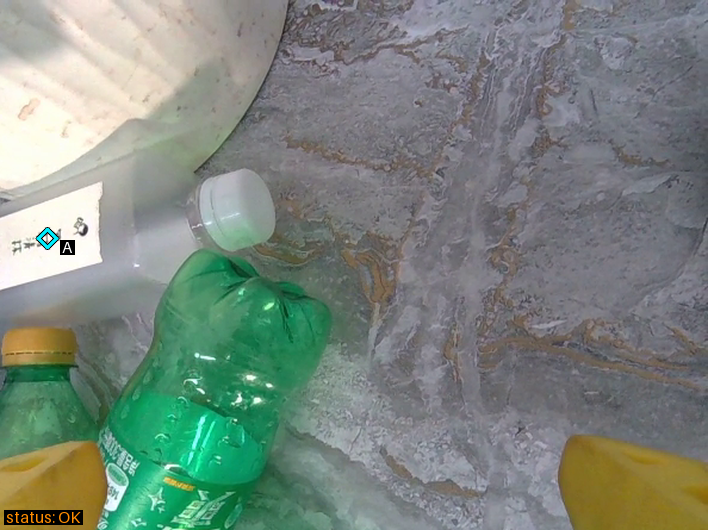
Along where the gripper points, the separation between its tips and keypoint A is 11 cm.
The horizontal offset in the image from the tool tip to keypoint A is 12 cm to the left.
